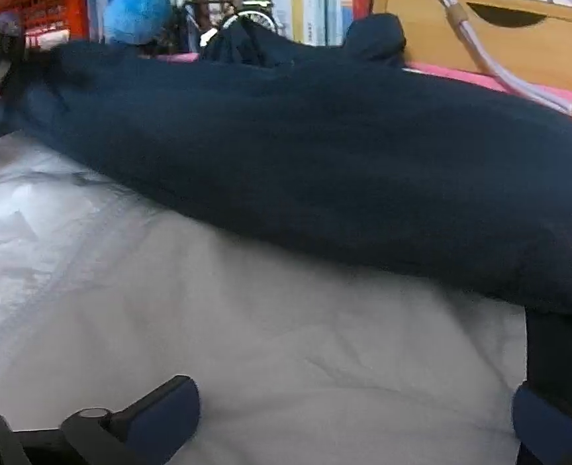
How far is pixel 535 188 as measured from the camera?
0.194 meters

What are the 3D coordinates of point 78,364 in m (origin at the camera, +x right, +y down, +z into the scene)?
(-0.075, 0.045, 0.163)

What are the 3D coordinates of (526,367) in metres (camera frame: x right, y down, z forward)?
(0.080, 0.045, 0.148)

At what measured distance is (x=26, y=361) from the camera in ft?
0.537

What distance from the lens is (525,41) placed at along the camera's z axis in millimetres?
392

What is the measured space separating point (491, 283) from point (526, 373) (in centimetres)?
3.5

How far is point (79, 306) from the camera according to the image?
18.6 cm

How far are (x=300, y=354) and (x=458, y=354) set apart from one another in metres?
0.053

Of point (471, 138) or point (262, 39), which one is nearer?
point (471, 138)

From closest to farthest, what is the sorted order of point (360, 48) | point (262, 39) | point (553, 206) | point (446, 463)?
1. point (446, 463)
2. point (553, 206)
3. point (360, 48)
4. point (262, 39)

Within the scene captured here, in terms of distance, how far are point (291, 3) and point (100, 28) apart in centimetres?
24.3

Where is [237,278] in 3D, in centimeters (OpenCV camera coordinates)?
(-1.9, 1.8, 19.2)

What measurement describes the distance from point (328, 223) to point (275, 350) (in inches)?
2.28

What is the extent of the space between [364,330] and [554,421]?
0.083 meters

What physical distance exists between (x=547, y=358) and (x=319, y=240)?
0.314ft

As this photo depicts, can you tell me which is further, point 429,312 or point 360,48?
point 360,48

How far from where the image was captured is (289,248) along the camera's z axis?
0.662 feet

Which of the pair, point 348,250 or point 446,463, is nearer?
point 446,463

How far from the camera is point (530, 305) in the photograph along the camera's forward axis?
0.525ft

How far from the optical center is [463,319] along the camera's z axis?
0.168 m

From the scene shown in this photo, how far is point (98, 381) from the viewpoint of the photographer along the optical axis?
0.511ft

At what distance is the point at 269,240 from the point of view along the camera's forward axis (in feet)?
0.674

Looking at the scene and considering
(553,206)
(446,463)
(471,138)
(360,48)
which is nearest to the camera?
(446,463)
